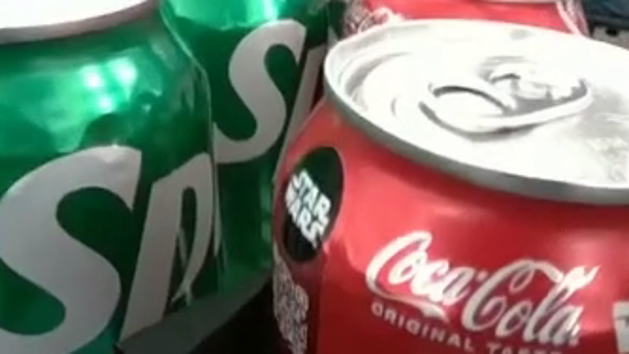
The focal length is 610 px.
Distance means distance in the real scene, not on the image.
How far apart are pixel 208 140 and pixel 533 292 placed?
71 millimetres

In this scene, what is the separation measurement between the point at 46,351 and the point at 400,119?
70mm

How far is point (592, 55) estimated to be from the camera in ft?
0.31

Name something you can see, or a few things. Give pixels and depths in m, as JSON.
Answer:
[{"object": "red can", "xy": [511, 253], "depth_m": 0.062}]

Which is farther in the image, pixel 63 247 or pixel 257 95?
pixel 257 95

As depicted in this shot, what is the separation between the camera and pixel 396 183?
2.68 inches

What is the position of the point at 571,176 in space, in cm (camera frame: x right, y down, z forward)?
(2.8, 0.0, 6.2)

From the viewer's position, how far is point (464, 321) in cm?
6.4

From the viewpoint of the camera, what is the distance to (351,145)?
2.89 inches

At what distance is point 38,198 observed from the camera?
0.303 feet

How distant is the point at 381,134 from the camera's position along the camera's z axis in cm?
6.9

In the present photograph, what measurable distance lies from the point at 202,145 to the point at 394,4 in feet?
0.18

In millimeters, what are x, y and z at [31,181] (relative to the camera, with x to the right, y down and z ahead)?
(-38, 1, 91)

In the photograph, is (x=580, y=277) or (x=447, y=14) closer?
(x=580, y=277)

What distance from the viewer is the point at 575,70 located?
0.09 meters

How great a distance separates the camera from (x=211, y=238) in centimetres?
12.4

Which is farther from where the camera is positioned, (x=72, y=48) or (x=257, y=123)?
(x=257, y=123)
